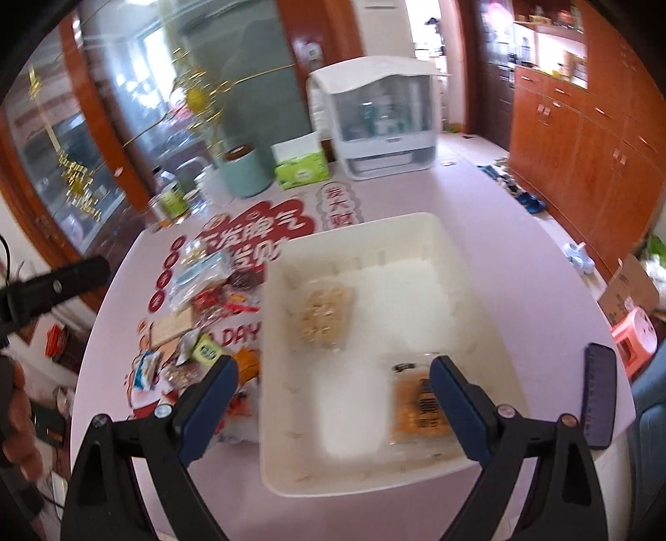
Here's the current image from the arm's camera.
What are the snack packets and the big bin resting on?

They are on a table with a pale pinkish cover that has red writing on it.

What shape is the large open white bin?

It is roughly rectangular with rounded corners.

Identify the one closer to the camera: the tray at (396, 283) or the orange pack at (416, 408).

The orange pack.

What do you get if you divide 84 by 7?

Dividing 84 by 7 gives 12.

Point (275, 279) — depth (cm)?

Around 34.3 centimetres.

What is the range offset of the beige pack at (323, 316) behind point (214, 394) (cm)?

I'd say 24.3 centimetres.

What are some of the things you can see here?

Snack packets, a white bin, a tissue pack, a phone, bottles, cabinets

